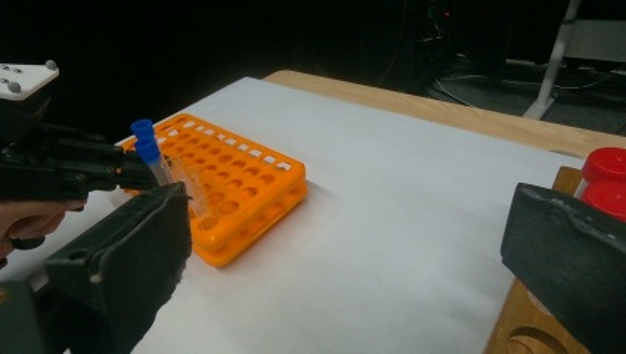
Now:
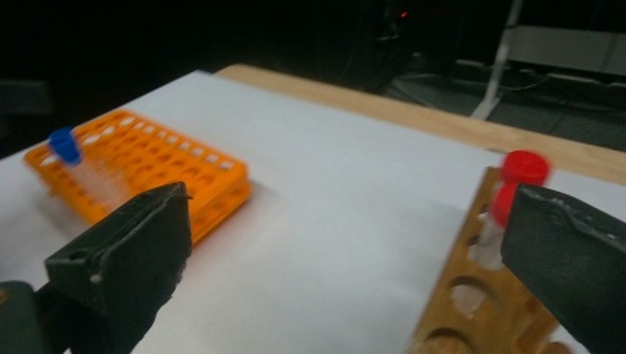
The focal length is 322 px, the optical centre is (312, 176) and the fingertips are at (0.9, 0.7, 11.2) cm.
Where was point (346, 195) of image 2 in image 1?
[401, 196]
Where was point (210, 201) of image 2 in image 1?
[270, 199]
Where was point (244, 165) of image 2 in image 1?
[300, 166]
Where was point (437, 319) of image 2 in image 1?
[517, 318]
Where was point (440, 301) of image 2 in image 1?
[518, 300]
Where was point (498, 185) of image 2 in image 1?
[582, 183]
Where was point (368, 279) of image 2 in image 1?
[426, 280]
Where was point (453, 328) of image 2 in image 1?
[535, 327]
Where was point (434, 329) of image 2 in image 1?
[515, 328]
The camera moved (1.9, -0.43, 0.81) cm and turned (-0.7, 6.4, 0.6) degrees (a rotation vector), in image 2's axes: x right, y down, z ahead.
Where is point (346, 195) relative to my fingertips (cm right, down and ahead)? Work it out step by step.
Match in image 1: (401, 196)
Lens distortion: small
Without the rotation = (401, 196) rotated by (0.7, -6.4, -0.6) degrees = (363, 191)
Shift in x = 363 - 346 = 17 px
Pixels from centre = 363 - 312 = 51 px
Depth = (focal length * move right - pixels from centre * move ahead) / shift = (322 * 1.9 - 51 * 0.81) / 17 = (611.8 - 41.31) / 17 = 570.49 / 17 = 33.6 cm
Right of the camera = (x - centre x) * depth / focal length = (346 - 312) * 33.6 / 322 = 3.5 cm
Down from the camera = (y - centre y) * depth / focal length = (195 - 176) * 33.6 / 322 = 2.0 cm
From the fingertips = (right, down, depth) - fingertips = (3.5, 2.0, 33.6) - (0.9, 0.7, 11.2) = (2.6, 1.3, 22.4) cm
Would the fingertips close on that exact spot? no
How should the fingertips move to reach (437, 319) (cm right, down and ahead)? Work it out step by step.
Match in image 1: (517, 318)
Lens distortion: small
Without the rotation = (517, 318) rotated by (0.7, -6.4, -0.6) degrees = (470, 303)
Shift in x = 470 - 437 = 33 px
Pixels from centre = 470 - 312 = 158 px
Depth = (focal length * move right - pixels from centre * move ahead) / shift = (322 * 1.9 - 158 * 0.81) / 33 = (611.8 - 127.98) / 33 = 483.82 / 33 = 14.7 cm
Right of the camera = (x - centre x) * depth / focal length = (437 - 312) * 14.7 / 322 = 5.7 cm
Down from the camera = (y - centre y) * depth / focal length = (319 - 176) * 14.7 / 322 = 6.5 cm
From the fingertips = (right, down, depth) - fingertips = (5.7, 6.5, 14.7) - (0.9, 0.7, 11.2) = (4.8, 5.8, 3.5) cm
Would the fingertips close on that exact spot? no
